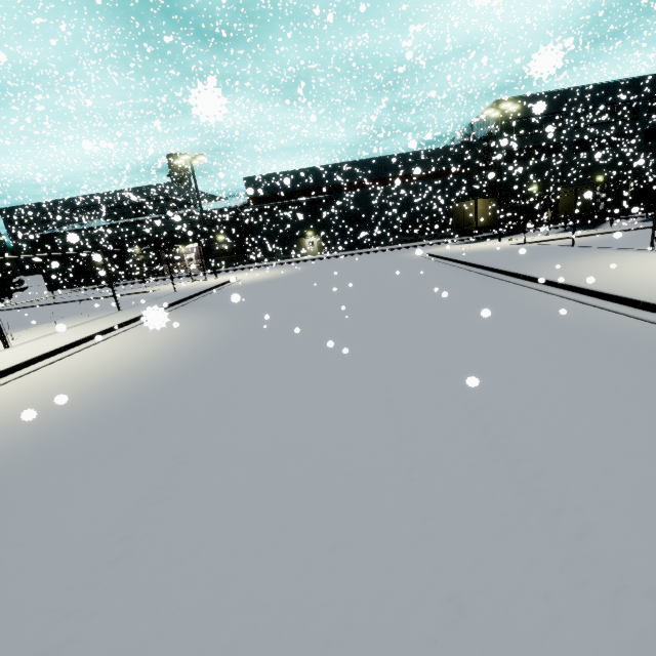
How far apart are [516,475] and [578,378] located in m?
2.53

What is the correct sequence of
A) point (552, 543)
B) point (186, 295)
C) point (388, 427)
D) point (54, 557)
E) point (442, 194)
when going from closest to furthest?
point (552, 543) < point (54, 557) < point (388, 427) < point (186, 295) < point (442, 194)

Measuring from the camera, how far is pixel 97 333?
1177cm

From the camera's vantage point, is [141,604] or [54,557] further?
[54,557]

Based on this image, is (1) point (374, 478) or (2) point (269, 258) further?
(2) point (269, 258)

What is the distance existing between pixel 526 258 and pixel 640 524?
50.4ft

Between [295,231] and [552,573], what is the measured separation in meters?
44.7

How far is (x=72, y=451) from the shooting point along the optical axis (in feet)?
15.3

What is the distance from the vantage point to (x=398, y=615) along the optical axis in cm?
215

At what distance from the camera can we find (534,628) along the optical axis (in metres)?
2.00

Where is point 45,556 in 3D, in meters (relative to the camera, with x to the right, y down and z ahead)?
(-2.57, 2.08, 2.99)

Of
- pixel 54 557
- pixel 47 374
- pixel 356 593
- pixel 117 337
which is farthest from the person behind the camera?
pixel 117 337

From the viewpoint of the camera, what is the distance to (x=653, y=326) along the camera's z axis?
6.30m

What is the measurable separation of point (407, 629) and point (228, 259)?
46.7m

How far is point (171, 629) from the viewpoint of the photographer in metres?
2.25

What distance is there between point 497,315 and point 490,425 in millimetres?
5149

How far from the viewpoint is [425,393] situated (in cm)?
493

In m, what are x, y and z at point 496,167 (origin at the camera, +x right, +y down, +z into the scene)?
(20.77, -19.76, 40.41)

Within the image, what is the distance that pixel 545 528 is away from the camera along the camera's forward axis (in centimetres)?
261

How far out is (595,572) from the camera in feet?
7.39

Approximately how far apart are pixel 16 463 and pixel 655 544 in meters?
7.03

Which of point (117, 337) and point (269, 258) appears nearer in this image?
point (117, 337)

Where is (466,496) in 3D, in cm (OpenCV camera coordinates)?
(127, 155, 301)
